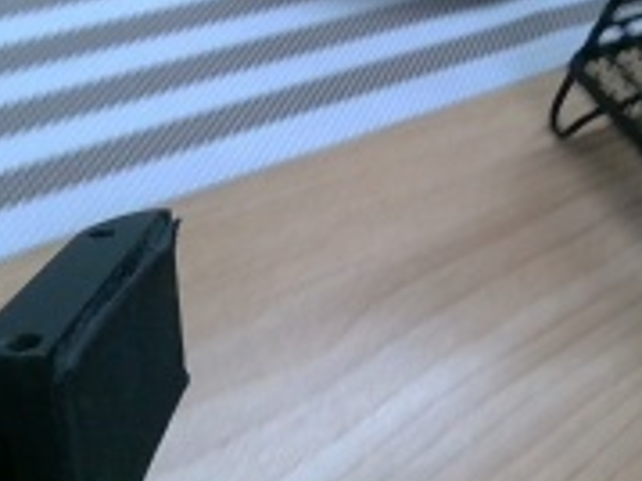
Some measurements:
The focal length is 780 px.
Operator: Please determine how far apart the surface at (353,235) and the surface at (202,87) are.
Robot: 66 mm
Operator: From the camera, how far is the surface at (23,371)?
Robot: 72 mm
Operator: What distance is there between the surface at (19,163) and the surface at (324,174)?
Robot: 81 mm
